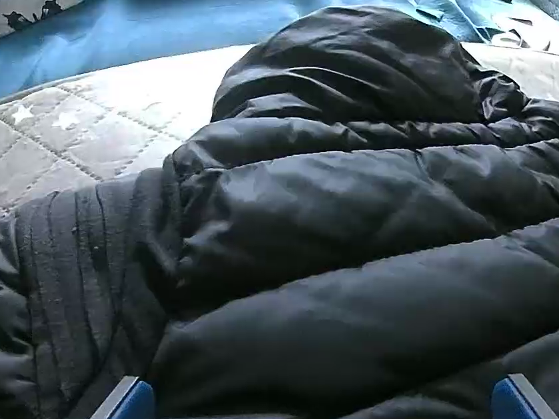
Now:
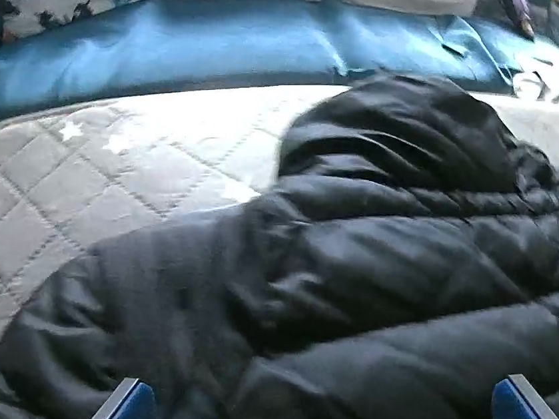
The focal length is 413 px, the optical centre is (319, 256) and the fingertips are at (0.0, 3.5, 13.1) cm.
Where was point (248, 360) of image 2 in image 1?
[163, 322]
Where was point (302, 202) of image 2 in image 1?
[220, 147]
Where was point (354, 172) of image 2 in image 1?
[282, 111]
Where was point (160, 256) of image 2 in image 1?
[79, 216]
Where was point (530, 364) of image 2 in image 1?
[493, 309]
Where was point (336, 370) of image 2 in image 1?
[249, 328]
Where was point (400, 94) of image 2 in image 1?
[336, 27]
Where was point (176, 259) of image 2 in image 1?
[94, 218]
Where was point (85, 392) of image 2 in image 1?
out of view
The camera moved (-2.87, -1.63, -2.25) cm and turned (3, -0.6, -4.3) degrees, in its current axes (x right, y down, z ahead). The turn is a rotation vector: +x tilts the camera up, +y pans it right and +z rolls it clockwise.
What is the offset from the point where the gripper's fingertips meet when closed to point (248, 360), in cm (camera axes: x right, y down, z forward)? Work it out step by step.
In image 1: (163, 322)
Lens distortion: too large to triangulate
Depth by eye ≈ 15.2 cm
Right of the camera ≈ -2.7 cm
Down from the camera ≈ 4.0 cm
Offset = (right, down, depth) − fingertips = (-2.7, 4.0, 15.2) − (0.0, 3.5, 13.1) = (-2.7, 0.5, 2.1) cm
Between the fingers? no
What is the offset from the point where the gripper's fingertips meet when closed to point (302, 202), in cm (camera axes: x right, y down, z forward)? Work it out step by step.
In image 1: (220, 147)
Lens distortion: small
With the camera's turn undone = (220, 147) rotated by (-3, 0.6, 4.3) degrees = (233, 163)
Shift in x = 233 − 302 = -69 px
Pixels from centre = 233 − 319 = -86 px
Depth = (focal length × move right − pixels from centre × move ahead) ÷ shift = (413 × (-2.87) − (-86) × (-2.25)) ÷ (-69) = (-1185.31 − 193.5) ÷ (-69) = -1378.81 ÷ (-69) = 20.0 cm
Right of the camera = (x − centre x) × depth ÷ focal length = (302 − 319) × 20.0 ÷ 413 = -0.8 cm
Down from the camera = (y − centre y) × depth ÷ focal length = (202 − 256) × 20.0 ÷ 413 = -2.6 cm
Offset = (right, down, depth) − fingertips = (-0.8, -2.6, 20.0) − (0.0, 3.5, 13.1) = (-0.8, -6.1, 6.9) cm
Between the fingers? no
